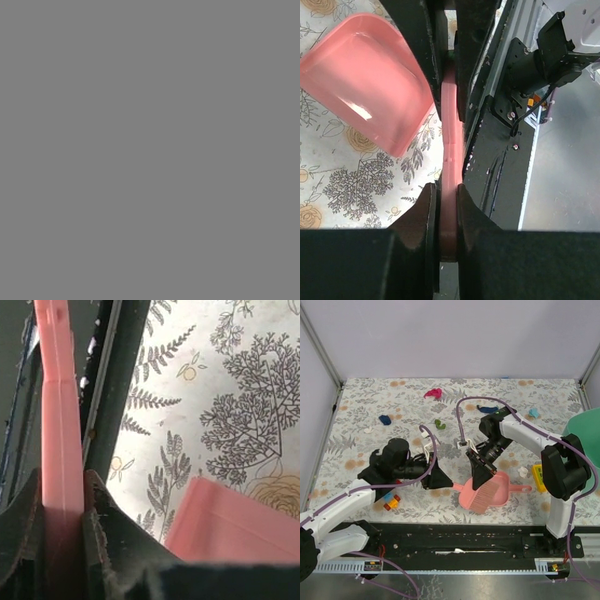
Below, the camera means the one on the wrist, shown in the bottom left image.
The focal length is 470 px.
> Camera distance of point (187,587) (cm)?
3.4
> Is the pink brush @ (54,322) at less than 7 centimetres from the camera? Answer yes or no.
no
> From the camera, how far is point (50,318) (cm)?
11.3
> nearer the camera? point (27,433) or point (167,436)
point (167,436)
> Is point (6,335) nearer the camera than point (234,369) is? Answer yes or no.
no
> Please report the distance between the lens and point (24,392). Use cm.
34.2
